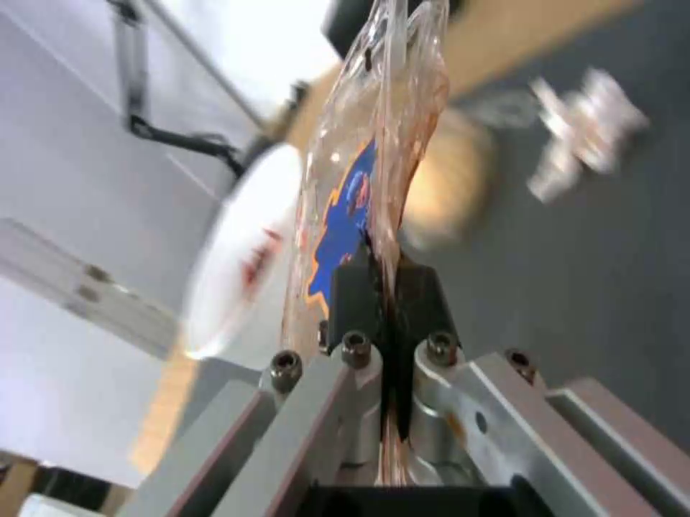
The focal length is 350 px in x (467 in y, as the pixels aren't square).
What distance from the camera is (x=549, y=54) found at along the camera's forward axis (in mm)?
323

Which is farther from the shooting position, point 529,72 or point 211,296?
point 211,296

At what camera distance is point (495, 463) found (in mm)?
73

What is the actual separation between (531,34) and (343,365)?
379 millimetres

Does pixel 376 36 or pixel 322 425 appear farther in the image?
pixel 376 36

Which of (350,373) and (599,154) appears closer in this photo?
(350,373)

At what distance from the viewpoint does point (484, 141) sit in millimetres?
323

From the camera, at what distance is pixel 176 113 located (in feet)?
2.86

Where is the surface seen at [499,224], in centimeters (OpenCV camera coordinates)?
(12.5, -2.2, 28.6)

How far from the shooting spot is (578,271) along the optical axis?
23.2 centimetres

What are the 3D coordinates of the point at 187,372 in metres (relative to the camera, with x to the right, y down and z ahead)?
(-0.265, 0.140, 0.584)

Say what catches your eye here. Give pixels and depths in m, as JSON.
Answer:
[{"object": "bowl", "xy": [245, 252], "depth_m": 0.525}]

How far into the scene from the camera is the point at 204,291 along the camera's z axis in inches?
19.36

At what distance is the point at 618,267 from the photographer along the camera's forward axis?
21.8 cm

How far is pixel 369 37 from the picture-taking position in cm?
16.3

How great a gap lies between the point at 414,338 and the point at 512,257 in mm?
203

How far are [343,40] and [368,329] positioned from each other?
0.54 m

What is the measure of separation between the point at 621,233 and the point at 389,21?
0.612 feet
